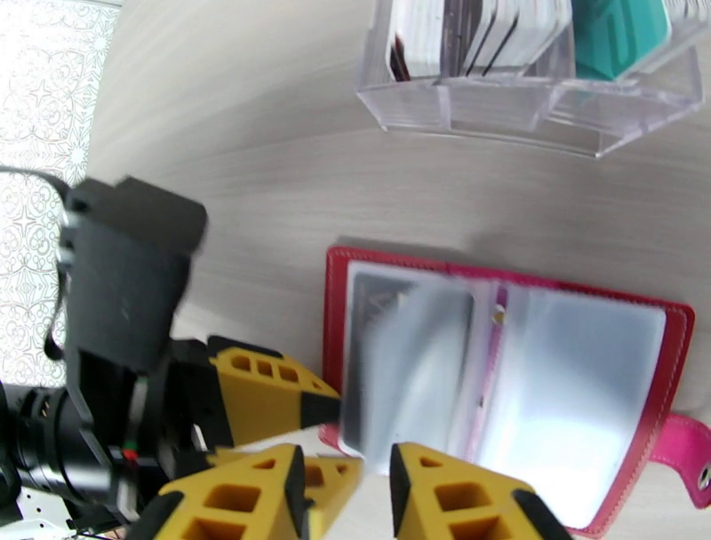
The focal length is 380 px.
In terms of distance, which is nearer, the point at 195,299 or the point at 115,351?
the point at 115,351

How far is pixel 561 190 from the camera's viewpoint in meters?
0.114

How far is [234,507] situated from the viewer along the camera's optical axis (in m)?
0.071

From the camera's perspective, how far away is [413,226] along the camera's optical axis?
150 mm

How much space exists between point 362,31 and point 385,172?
0.251ft

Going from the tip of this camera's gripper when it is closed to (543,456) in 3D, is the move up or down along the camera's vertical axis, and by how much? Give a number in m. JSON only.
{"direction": "down", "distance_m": 0.024}

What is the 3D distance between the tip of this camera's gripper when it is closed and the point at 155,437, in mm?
74

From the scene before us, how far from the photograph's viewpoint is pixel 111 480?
9.3 centimetres

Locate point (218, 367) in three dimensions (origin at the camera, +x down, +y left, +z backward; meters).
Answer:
(0.039, 0.057, -0.149)

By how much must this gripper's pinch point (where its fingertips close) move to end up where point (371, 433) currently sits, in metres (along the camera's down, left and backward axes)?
(0.028, -0.007, -0.080)

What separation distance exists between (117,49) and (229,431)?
0.562 metres

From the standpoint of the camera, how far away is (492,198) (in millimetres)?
129

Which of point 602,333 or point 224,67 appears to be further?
point 224,67

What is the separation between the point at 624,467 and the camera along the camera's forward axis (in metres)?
0.099

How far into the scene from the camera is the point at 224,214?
8.78 inches

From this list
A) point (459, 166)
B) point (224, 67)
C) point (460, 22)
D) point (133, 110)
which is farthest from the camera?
point (133, 110)

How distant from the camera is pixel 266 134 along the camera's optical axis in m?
0.196

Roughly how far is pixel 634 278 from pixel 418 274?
87 millimetres

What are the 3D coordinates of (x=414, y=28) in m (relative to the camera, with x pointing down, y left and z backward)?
(-0.064, -0.016, -0.080)

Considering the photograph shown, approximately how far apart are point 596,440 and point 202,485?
13.4 centimetres

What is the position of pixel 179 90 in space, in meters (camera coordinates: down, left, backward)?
(-0.155, 0.145, -0.258)

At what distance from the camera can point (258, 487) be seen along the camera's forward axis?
6.7cm

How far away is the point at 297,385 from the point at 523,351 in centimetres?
9.9

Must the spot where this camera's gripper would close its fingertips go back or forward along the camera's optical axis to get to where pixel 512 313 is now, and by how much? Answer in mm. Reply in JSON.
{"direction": "forward", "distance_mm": 39}

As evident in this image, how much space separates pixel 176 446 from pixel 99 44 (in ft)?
2.387

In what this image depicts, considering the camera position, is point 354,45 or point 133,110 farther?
point 133,110

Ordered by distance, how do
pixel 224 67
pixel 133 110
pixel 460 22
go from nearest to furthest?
1. pixel 460 22
2. pixel 224 67
3. pixel 133 110
